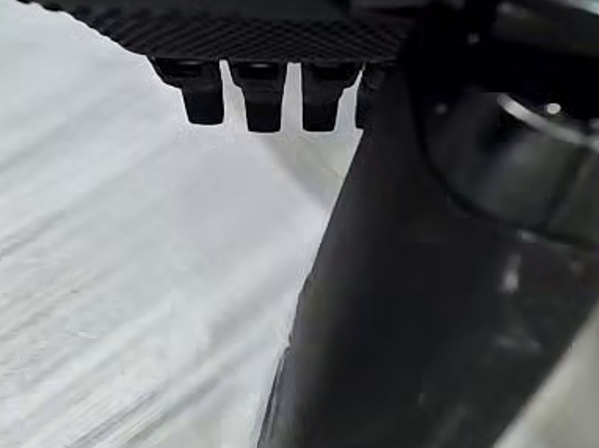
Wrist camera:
Question: What's the range from the camera to pixel 388,149?
Answer: About 57 millimetres

Question: distance camera pixel 400,356
Answer: About 62 millimetres

Question: Camera-to-pixel 460,243 range?
Answer: About 52 millimetres

Question: I want to know how far pixel 98,3 is from the camera.
Answer: About 66 millimetres

Question: From the camera's point of view, is pixel 544,193 or pixel 278,36 farther away?
Answer: Pixel 278,36

Question: What's the camera depth reading for pixel 29,281?
Answer: About 641 millimetres

Question: Could you work out the distance between pixel 98,3 and pixel 544,193?
Answer: About 63 millimetres

